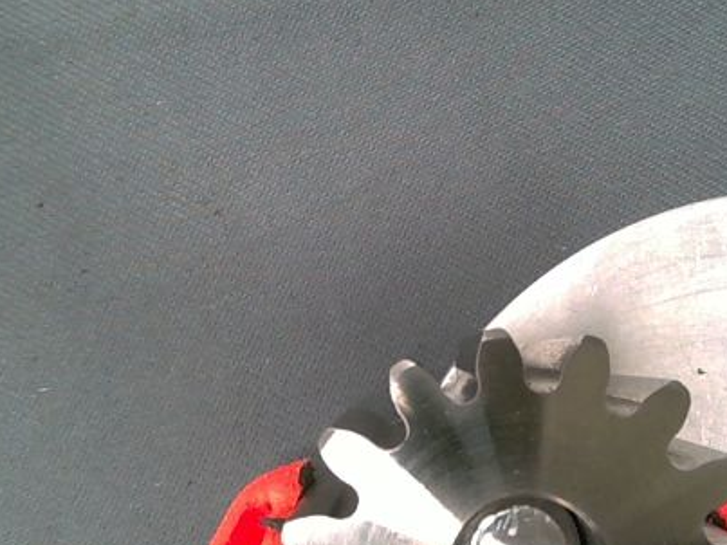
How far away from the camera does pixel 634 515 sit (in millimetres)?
67

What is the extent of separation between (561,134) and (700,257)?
0.099 ft

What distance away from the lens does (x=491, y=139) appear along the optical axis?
0.117 metres

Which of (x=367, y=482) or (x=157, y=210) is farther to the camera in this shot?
(x=157, y=210)

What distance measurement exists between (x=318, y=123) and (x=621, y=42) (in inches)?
2.09

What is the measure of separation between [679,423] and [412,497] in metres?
0.028

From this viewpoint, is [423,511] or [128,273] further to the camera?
[128,273]

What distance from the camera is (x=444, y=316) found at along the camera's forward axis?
114 mm

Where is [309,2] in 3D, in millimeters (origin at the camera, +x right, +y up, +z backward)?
(-9, 45, -121)

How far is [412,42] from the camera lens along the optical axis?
0.120 meters

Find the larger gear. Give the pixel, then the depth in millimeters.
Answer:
(536, 535), 68 millimeters

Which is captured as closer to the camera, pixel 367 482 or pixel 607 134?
pixel 367 482

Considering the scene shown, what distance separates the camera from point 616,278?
10.7 cm

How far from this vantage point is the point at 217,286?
0.117 metres

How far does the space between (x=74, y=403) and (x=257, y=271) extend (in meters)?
0.036

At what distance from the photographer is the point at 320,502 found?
0.076 m

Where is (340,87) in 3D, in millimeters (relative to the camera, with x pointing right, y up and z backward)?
(-4, 30, -119)

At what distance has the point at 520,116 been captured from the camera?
117 millimetres
